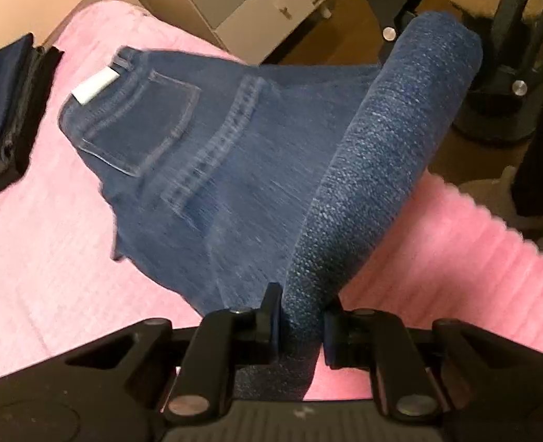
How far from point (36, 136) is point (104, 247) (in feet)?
1.255

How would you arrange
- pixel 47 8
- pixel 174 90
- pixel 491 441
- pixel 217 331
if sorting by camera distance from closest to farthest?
pixel 491 441 → pixel 217 331 → pixel 174 90 → pixel 47 8

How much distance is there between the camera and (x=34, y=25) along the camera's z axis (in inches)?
29.71

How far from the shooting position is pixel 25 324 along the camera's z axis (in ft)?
1.552

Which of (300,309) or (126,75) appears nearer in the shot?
(300,309)

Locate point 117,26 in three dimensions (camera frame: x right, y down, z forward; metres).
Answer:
(-0.323, -0.391, 0.677)

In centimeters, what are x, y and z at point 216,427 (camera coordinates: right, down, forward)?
(-1.0, 3.5, 5.9)

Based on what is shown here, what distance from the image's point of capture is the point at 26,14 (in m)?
0.723

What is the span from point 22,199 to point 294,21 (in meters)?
0.867

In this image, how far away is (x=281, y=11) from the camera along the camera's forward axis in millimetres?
983

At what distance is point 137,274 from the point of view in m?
0.401

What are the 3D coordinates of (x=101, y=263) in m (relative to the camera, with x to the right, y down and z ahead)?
(-0.206, 0.051, 0.436)

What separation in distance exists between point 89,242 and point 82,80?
365 millimetres

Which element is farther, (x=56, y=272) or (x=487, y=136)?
(x=487, y=136)

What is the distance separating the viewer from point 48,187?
0.559m

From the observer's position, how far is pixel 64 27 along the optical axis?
0.809 metres

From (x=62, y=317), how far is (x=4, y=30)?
2.519 feet

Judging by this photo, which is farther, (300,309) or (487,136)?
(487,136)

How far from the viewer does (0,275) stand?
1.807 feet

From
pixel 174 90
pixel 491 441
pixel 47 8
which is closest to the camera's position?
pixel 491 441

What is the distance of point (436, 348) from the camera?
86 millimetres

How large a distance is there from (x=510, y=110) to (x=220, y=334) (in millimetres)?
911

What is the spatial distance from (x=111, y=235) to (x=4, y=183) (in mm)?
390
